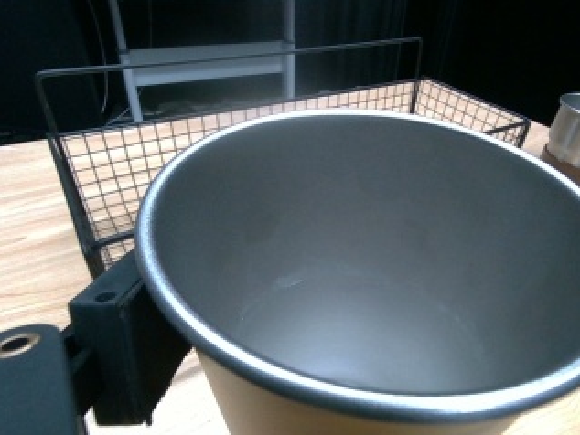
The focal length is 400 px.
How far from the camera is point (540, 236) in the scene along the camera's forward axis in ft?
0.280

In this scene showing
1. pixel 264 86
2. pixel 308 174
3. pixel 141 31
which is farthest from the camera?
pixel 264 86

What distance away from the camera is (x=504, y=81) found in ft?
4.262

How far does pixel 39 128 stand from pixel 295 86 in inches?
52.19

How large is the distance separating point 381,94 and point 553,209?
1.871 ft

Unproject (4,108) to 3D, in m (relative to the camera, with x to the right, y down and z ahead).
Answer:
(-1.108, -0.426, 1.641)

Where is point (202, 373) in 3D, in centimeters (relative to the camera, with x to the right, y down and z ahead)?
(-4.9, 8.9, 23.0)

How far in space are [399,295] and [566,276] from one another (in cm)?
6.0

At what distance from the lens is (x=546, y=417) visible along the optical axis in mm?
204

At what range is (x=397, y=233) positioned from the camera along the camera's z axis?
0.419ft

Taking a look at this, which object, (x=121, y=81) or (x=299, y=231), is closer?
(x=299, y=231)

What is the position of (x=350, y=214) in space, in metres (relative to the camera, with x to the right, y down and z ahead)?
(0.020, -0.001, 0.129)

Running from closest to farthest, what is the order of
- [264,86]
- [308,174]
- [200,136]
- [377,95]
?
[308,174] < [200,136] < [377,95] < [264,86]

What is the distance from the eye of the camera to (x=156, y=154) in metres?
0.436

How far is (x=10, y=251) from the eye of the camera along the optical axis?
310 mm

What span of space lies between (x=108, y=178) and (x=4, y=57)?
1.506 metres

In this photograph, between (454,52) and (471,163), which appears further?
(454,52)

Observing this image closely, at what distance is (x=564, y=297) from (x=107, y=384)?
88 millimetres

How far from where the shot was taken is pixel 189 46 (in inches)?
69.94

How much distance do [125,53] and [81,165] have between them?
55.87 inches

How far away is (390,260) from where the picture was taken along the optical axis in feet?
0.433

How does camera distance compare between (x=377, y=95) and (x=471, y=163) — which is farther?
(x=377, y=95)

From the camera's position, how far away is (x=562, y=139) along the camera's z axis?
0.378 m
